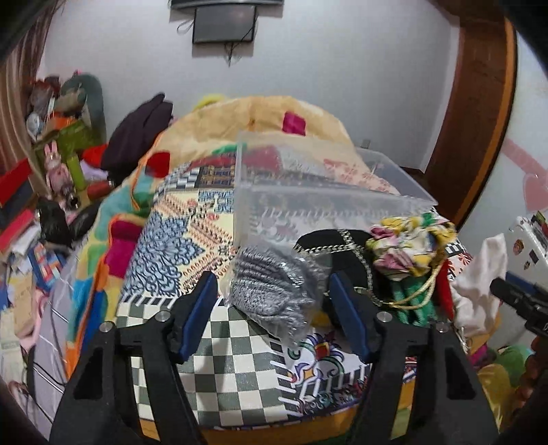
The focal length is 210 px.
Quick one: the surface at (283,188) or the bed at pixel (212,219), which is farther out from the camera? Return JSON.
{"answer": "bed at pixel (212,219)"}
In this picture, how far from the camera is the surface at (119,146) in metres? Return JSON.
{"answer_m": 0.564}
Which object has the greater depth, the surface at (150,100) or the surface at (341,296)? Return JSON.
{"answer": "surface at (150,100)"}
Does the surface at (140,87) lie beyond 0.5 meters of the camera? Return JSON.
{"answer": true}
The surface at (123,315) nearer to the lens than the surface at (282,106)? Return JSON.
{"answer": true}
